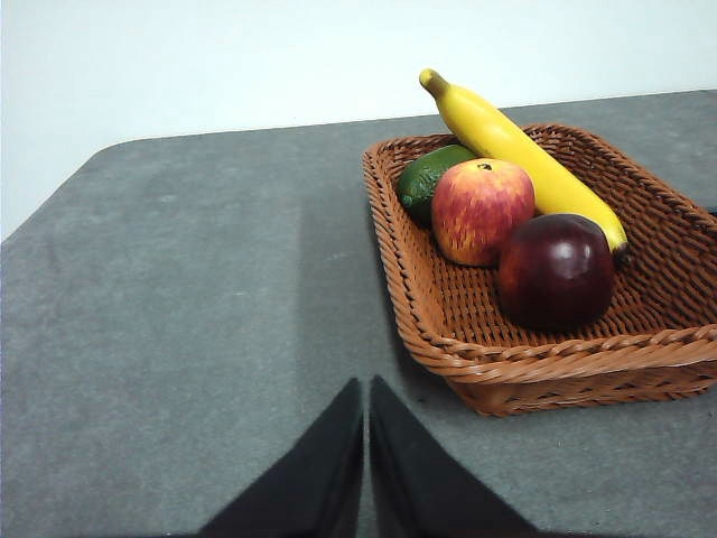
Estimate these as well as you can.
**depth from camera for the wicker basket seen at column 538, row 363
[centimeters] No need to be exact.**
21

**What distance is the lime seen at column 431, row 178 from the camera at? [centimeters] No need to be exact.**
39

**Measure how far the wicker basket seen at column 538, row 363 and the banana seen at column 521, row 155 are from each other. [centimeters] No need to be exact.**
23

